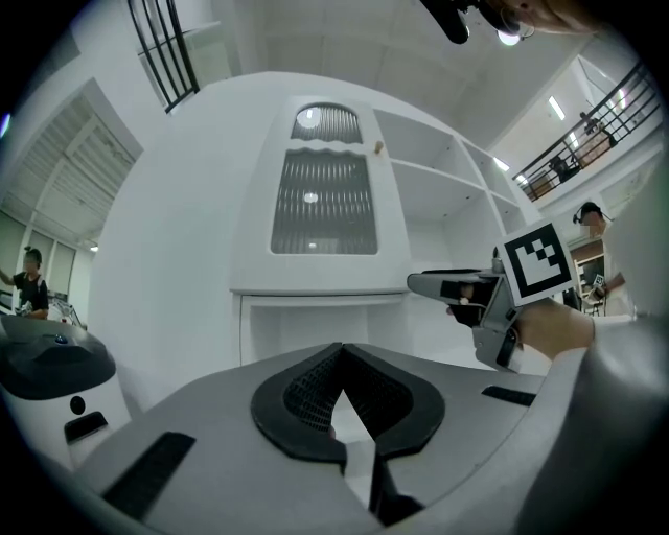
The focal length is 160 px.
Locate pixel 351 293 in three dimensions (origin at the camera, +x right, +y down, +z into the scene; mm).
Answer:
(22, 41, 239)

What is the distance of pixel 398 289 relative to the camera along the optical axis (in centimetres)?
24.6

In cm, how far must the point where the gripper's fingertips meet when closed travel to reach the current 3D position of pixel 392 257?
18.0

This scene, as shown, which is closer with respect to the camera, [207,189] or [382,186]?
[382,186]

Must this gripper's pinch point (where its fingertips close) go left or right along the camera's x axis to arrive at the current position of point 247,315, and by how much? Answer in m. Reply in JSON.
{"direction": "left", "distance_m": 0.145}

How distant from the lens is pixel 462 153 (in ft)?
1.45

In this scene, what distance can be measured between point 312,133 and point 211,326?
0.61m

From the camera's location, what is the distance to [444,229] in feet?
1.93

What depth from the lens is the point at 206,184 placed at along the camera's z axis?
508 millimetres

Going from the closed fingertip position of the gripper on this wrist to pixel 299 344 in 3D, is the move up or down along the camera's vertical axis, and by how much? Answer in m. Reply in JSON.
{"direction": "down", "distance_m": 0.163}

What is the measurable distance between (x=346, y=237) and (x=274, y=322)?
0.27 metres

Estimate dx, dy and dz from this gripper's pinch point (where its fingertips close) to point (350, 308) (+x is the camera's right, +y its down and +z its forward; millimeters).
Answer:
(31, 69, 340)

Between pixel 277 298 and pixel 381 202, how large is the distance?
9.72 inches

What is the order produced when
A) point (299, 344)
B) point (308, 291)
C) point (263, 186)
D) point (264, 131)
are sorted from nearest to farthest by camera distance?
point (308, 291)
point (263, 186)
point (299, 344)
point (264, 131)

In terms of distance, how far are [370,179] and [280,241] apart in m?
0.21

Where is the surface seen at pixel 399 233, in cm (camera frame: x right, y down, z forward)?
(11.1, -5.9, 26.7)

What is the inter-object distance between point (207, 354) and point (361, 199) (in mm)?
599

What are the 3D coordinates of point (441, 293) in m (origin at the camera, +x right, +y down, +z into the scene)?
(0.122, 0.031, 0.164)

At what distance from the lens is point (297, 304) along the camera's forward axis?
0.758ft

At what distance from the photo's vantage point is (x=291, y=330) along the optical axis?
41.4 cm

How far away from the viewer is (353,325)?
0.44 meters

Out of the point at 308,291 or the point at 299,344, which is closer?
the point at 308,291

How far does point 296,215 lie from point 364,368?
248 millimetres

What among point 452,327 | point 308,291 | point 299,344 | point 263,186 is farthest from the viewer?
point 452,327

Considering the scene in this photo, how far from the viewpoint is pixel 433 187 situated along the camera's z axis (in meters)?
0.41

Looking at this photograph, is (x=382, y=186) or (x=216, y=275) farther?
(x=216, y=275)

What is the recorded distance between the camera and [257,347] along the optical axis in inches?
9.06
